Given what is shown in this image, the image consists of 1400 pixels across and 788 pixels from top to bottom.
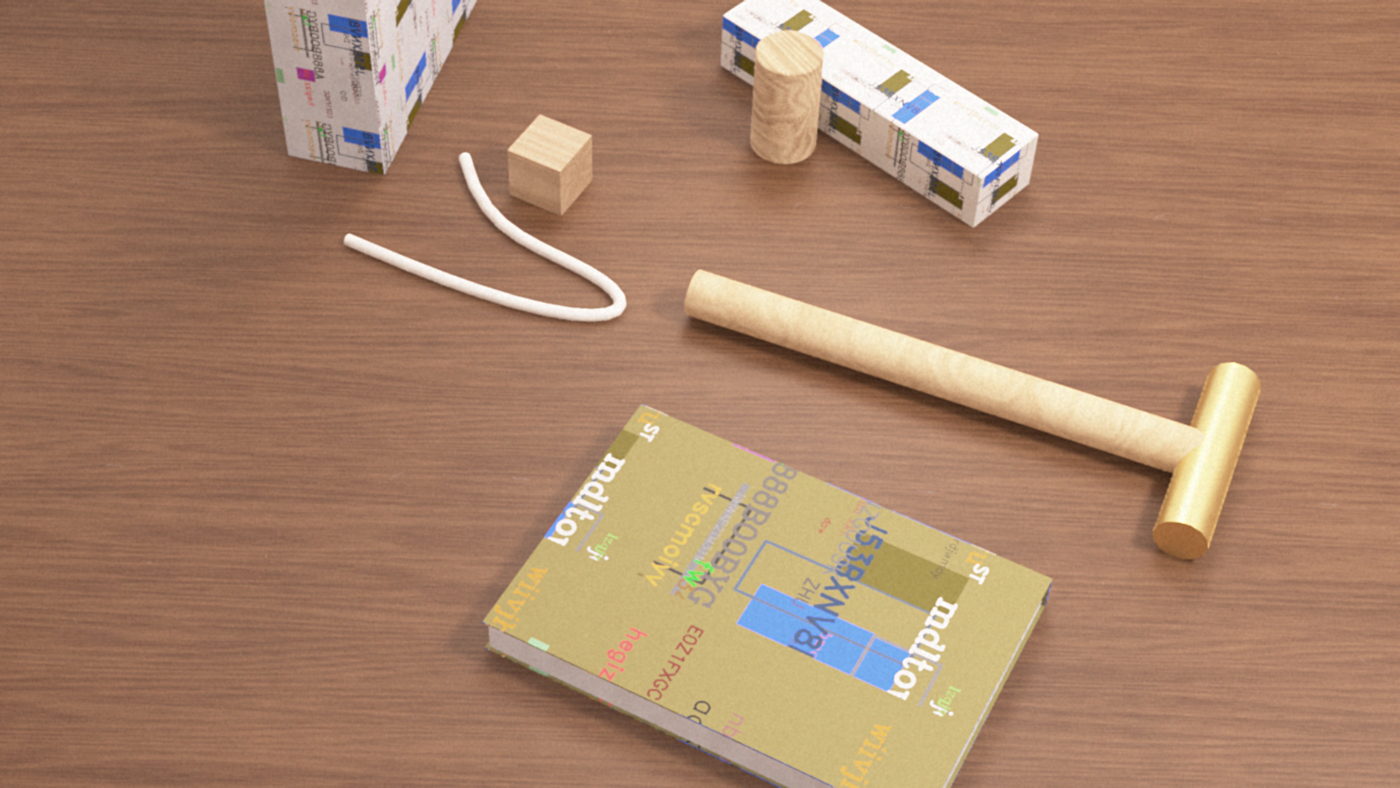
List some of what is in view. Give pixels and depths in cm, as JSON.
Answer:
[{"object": "book", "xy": [768, 615], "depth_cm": 99.3}]

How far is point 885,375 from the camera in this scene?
3.621 feet

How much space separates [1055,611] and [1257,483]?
0.444 ft

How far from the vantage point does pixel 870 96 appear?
3.944 ft

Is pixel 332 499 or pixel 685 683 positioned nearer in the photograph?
pixel 685 683

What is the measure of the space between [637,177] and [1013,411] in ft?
0.86

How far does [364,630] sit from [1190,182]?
20.98 inches

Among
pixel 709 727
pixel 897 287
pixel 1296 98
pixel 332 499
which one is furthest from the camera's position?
pixel 1296 98

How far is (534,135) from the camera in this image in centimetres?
118.2

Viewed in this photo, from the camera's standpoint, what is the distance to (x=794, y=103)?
118.6 centimetres

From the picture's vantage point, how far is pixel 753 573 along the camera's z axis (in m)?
1.01

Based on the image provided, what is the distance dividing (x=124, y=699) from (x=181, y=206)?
318 mm

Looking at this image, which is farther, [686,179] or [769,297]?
[686,179]

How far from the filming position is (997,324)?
114.5 cm

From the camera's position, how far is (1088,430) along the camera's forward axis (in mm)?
1074

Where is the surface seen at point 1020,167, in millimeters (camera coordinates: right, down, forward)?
(176, -125, 1193)

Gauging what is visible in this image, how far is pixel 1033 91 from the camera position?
1267 mm

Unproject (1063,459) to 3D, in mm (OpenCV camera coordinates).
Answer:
(182, 33, 1086)
